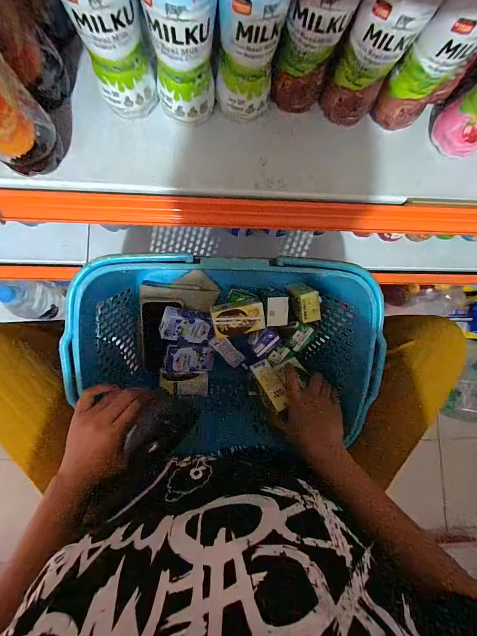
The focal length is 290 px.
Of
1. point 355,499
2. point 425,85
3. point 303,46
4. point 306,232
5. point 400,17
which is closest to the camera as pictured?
point 400,17

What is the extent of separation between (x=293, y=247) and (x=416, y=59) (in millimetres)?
322

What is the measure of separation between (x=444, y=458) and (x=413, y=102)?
1.187m

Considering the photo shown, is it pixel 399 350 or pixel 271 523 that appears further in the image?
pixel 399 350

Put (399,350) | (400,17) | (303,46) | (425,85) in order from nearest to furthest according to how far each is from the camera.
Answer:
1. (400,17)
2. (303,46)
3. (425,85)
4. (399,350)

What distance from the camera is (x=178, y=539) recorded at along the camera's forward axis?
209 millimetres

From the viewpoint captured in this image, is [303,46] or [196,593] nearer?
[196,593]

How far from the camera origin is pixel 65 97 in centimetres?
27.5

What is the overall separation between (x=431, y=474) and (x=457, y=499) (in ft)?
0.336

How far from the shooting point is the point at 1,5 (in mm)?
201

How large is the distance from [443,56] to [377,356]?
0.303 metres

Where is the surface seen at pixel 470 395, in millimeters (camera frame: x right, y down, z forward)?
(673, 225, 841)

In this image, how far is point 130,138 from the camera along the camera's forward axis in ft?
0.950

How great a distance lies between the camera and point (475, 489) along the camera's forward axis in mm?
1051

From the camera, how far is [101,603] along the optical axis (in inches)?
7.10

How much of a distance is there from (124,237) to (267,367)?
1.122ft

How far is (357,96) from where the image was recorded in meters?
0.270

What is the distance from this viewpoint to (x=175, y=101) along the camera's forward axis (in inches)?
10.23

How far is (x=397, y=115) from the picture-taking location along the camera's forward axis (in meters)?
0.288

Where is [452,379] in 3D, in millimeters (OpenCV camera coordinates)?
(342, 98, 463)

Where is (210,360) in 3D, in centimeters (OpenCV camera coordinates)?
(-5.2, 8.0, 54.5)

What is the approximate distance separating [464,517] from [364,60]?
138.3 cm

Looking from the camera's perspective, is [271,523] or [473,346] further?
[473,346]
